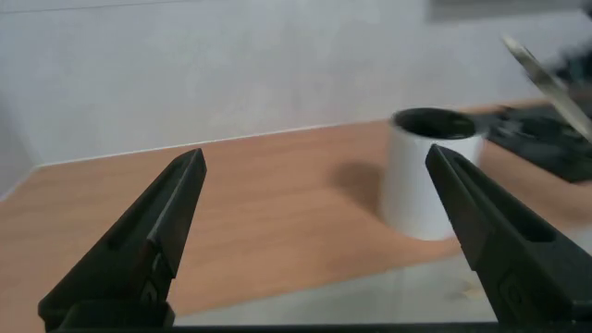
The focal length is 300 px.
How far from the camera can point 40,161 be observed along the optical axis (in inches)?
34.40

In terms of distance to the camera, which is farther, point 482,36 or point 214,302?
point 482,36

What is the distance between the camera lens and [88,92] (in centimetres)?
81.4

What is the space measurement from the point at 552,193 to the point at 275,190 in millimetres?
605

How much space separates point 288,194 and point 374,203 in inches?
7.52

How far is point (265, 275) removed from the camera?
50.2 centimetres

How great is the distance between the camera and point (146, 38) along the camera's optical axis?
2.554 feet

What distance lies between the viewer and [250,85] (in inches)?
35.47

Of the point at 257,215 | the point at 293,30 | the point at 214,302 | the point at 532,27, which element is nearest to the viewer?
the point at 214,302

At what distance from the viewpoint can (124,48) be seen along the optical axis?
0.780 m

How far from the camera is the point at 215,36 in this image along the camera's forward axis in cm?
81.3

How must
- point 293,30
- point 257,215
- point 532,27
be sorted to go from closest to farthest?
1. point 257,215
2. point 293,30
3. point 532,27

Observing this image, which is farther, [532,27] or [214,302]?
[532,27]

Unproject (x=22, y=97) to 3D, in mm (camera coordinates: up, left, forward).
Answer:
(190, 718, 786)

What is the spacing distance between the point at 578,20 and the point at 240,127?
1248mm

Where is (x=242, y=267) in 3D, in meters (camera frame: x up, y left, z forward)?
(-0.169, 0.090, 0.518)

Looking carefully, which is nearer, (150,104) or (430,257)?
(430,257)

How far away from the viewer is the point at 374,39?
91.7 cm

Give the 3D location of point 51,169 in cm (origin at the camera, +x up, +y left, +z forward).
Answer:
(-0.1, 70.0, 85.6)

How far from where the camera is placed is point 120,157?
0.898m

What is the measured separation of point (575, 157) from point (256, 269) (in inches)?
33.17

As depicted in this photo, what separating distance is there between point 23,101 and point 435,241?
1.051 meters

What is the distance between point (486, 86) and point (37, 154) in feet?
4.905
